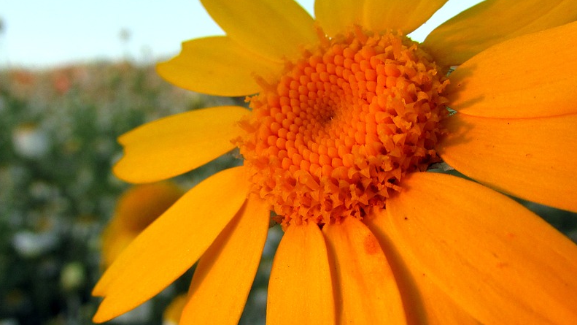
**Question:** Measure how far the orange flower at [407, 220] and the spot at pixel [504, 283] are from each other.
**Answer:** ~8 mm

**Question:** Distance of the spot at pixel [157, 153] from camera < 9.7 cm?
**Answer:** yes

